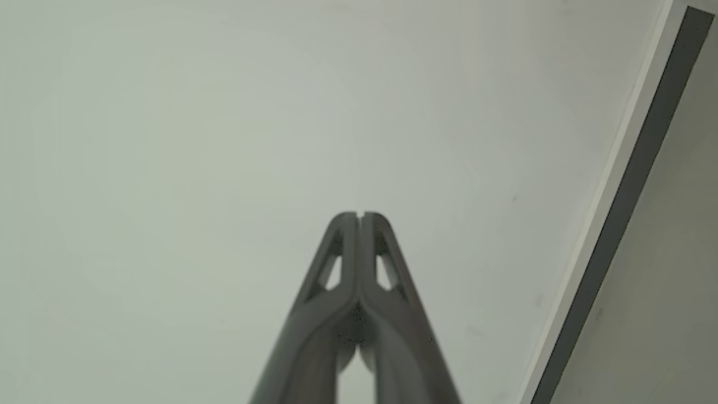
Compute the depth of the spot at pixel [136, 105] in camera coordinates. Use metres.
0.585 m
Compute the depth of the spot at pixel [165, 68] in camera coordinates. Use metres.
0.564 m
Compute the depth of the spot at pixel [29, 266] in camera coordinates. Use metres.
0.694 m
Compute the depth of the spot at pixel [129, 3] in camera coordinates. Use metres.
0.523 m
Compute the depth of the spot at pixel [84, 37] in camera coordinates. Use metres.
0.538 m
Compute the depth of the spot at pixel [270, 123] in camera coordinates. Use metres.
0.606 m
